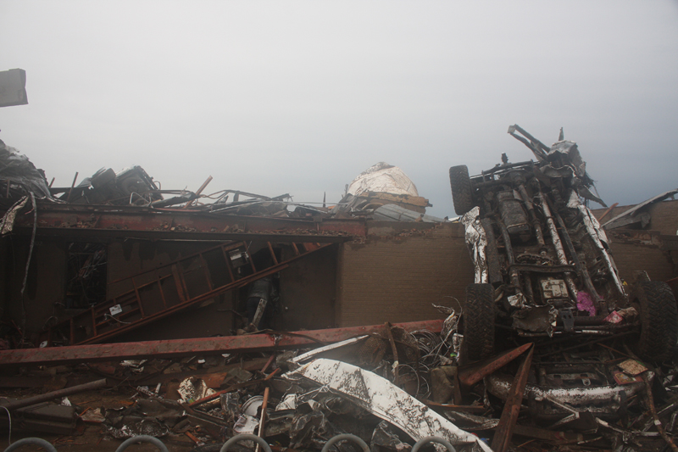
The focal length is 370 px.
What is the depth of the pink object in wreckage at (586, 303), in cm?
470.3
